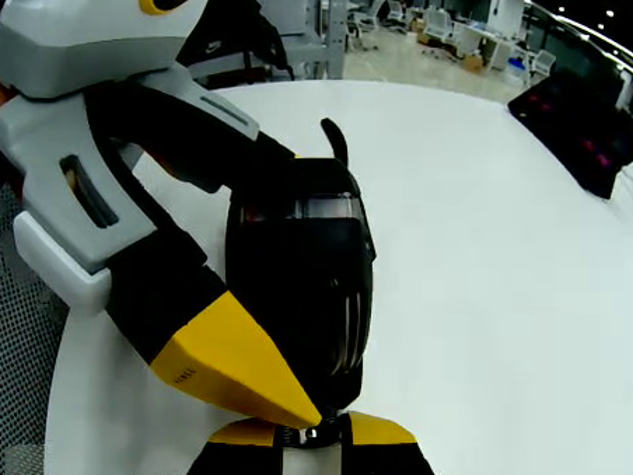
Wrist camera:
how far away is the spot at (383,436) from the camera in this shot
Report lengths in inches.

Approximately 3.0 inches.

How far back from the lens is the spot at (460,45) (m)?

Maybe 3.121 meters.

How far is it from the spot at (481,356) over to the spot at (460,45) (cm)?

approx 448.0 centimeters

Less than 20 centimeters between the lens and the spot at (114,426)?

yes

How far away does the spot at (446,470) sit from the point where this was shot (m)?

0.099 meters.

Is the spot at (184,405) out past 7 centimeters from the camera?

yes

